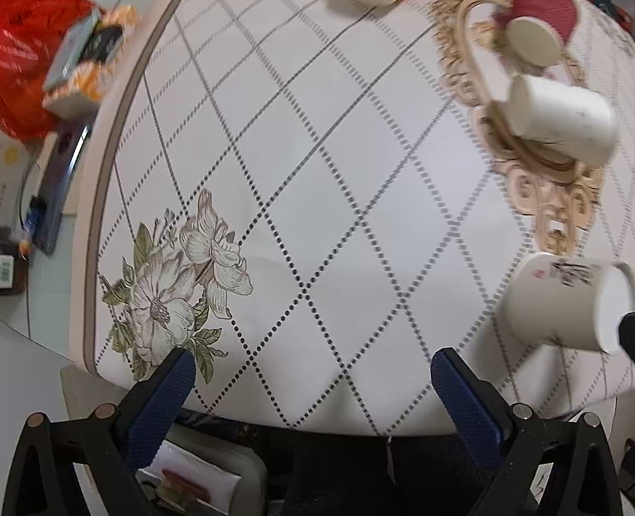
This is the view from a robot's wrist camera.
delta depth point column 224, row 496 vs point column 407, row 323? Answer in a sentence.
The depth of point column 224, row 496 exceeds that of point column 407, row 323 by 0.265 meters.

Estimate the distance that separates point column 224, row 496 and point column 105, row 324. Answer in a sentence.
From point column 224, row 496 to point column 105, row 324 it is 0.526 meters.

Using depth, how far is point column 204, row 143 from point column 253, row 285? Answer in a sentence.
Measured in 3D, the distance from point column 204, row 143 to point column 253, row 285 is 0.124 meters.

Looking at this photo, what's the depth of point column 462, row 236? Answer in a sentence.
From where the picture was taken, point column 462, row 236 is about 0.191 meters away.

So how far away from us is point column 194, row 121 in this picture? Answer in a sentence.
In this image, the depth of point column 194, row 121 is roughly 0.216 meters.

